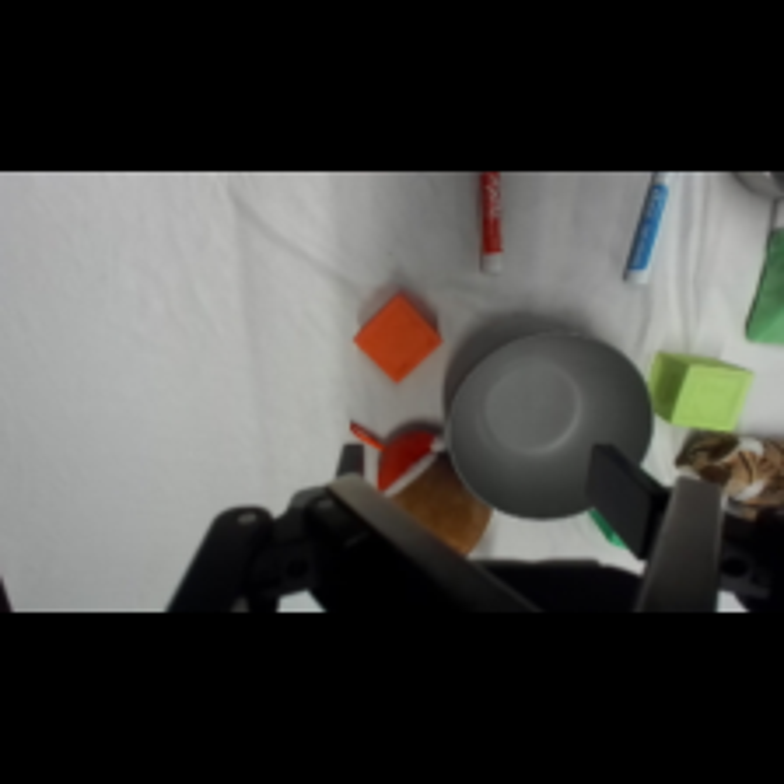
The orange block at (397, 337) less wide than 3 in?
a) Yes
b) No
a)
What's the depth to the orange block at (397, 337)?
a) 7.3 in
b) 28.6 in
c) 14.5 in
c)
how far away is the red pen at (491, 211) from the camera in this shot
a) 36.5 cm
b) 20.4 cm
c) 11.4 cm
a)
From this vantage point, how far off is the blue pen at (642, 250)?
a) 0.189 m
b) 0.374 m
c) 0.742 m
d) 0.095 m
b)
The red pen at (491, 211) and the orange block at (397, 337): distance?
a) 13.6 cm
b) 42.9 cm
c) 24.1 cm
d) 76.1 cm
a)
